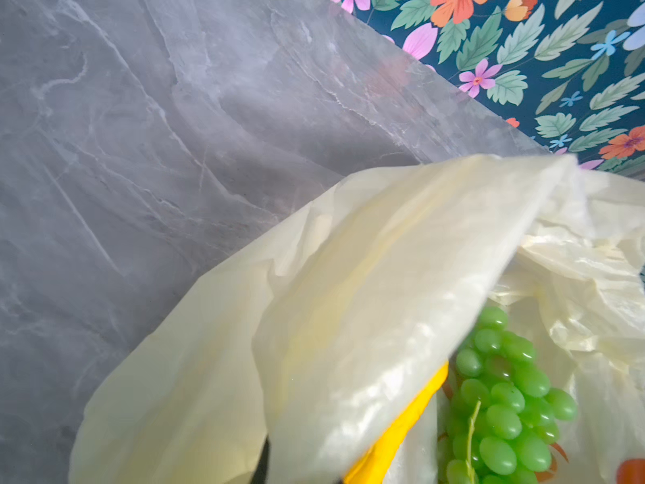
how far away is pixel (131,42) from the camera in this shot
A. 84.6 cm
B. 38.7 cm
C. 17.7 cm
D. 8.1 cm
C
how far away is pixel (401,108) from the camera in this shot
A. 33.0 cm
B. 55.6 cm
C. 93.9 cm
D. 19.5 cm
A
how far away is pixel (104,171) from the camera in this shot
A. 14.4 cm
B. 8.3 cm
A
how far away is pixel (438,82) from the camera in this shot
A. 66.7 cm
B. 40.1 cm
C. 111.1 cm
B
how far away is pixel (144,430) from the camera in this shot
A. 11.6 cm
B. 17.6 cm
A
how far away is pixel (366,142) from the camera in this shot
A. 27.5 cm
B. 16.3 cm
A
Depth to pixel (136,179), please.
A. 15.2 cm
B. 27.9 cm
A
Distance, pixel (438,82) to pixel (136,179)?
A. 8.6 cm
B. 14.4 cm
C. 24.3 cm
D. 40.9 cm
D
